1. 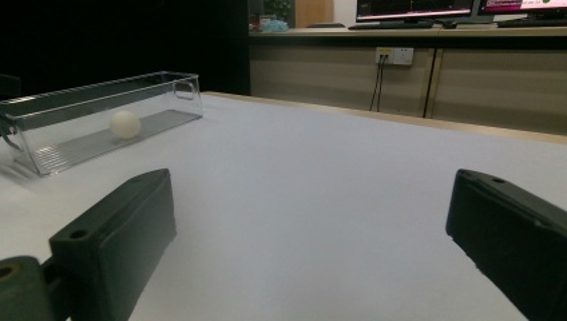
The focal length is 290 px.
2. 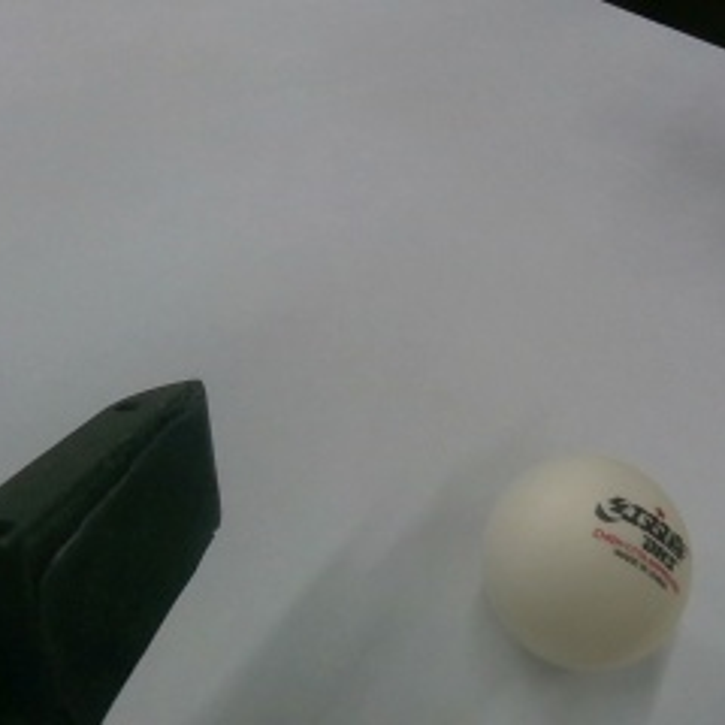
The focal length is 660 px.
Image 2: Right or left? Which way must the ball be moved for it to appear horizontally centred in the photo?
left
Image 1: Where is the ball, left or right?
left
